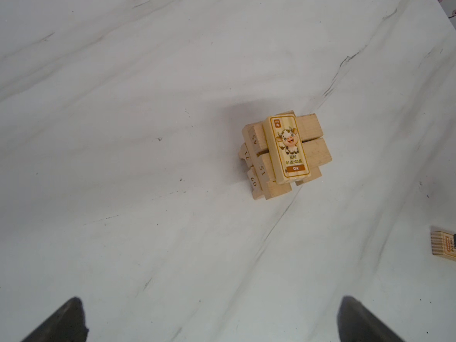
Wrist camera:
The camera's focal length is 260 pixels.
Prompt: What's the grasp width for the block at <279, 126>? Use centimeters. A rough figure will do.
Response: 3

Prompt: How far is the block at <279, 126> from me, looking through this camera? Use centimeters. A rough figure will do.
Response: 25

